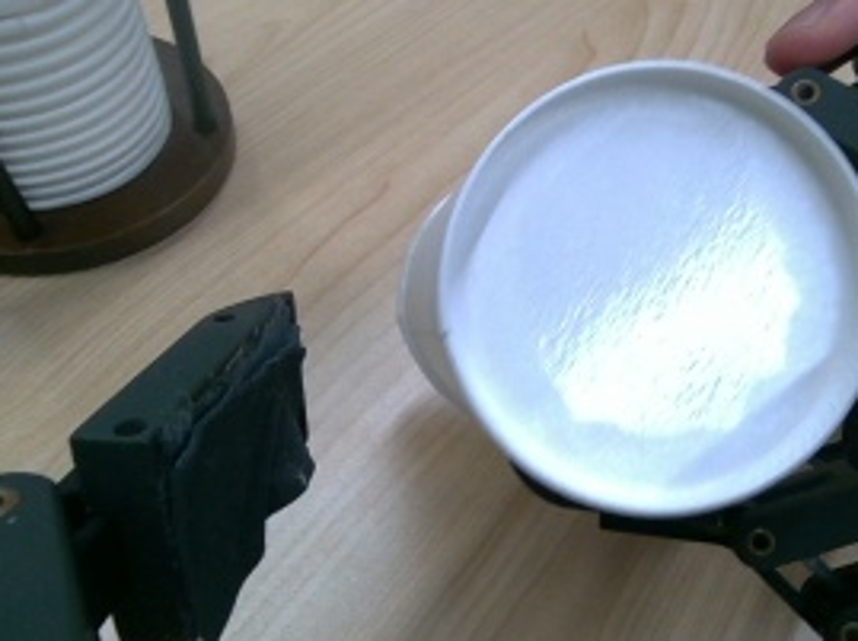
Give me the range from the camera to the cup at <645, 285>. About 8.7 cm.
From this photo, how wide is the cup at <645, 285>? Around 5.4 cm across.
